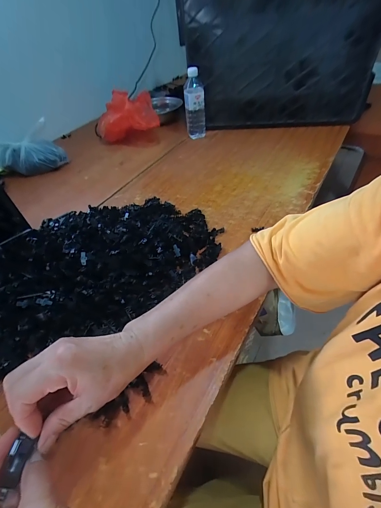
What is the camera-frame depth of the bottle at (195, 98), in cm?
91.8
